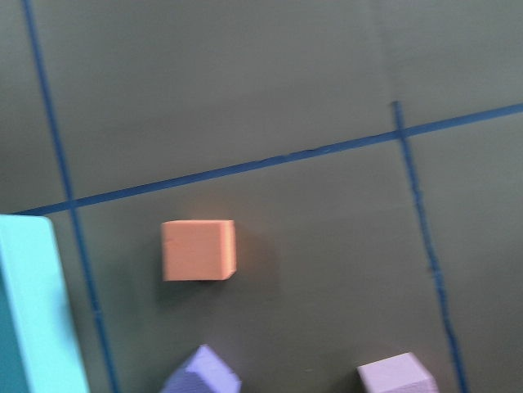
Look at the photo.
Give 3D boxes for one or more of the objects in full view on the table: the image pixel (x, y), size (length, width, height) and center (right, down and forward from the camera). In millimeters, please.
1. orange cube: [193, 250], [68, 59, 68], [-63, 55, 413] mm

